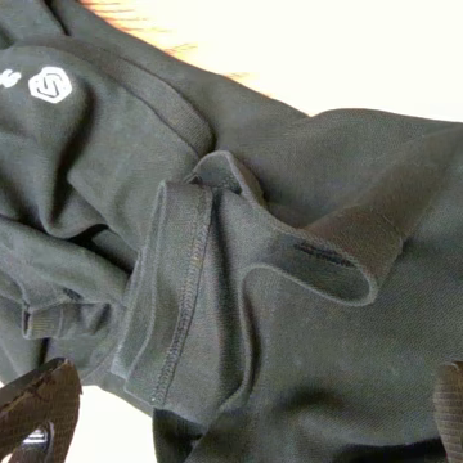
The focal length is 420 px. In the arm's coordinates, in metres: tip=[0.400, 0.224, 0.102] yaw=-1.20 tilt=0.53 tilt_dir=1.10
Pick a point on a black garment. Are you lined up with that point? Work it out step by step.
Black garment: at (257, 255)
Going straight down, the gripper lands at: (330, 307)
Gap right in the image ≈ -0.028 m
Gap up in the image ≈ 0.021 m
Image right, in the arm's axes = (cos(yaw), sin(yaw)) = (cos(-1.20), sin(-1.20)) = (0.362, -0.932)
Image up, in the arm's axes = (-sin(yaw), cos(yaw)) = (0.932, 0.362)
Move = gap right × image right + gap up × image up = -0.028 × (0.362, -0.932) + 0.021 × (0.932, 0.362) = (0.009, 0.034) m
Target = tip + move = (0.400, 0.224) + (0.009, 0.034) = (0.409, 0.258) m
Length of the move = √(0.009² + 0.034²) = 0.035 m
Lined up (within 0.02 m)? 0.035 ≥ 0.02, so no
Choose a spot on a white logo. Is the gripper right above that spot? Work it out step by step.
White logo: at (49, 84)
Going straight down, the gripper lands at: (330, 307)
Gap right in the image ≈ -0.131 m
Gap up in the image ≈ 0.099 m
Image right, in the arm's axes = (cos(yaw), sin(yaw)) = (cos(-1.20), sin(-1.20)) = (0.362, -0.932)
Image up, in the arm's axes = (-sin(yaw), cos(yaw)) = (0.932, 0.362)
Move = gap right × image right + gap up × image up = -0.131 × (0.362, -0.932) + 0.099 × (0.932, 0.362) = (0.045, 0.158) m
Target = tip + move = (0.400, 0.224) + (0.045, 0.158) = (0.445, 0.382) m
Length of the move = √(0.045² + 0.158²) = 0.164 m
Lined up (within 0.02 m)? 0.164 ≥ 0.02, so no
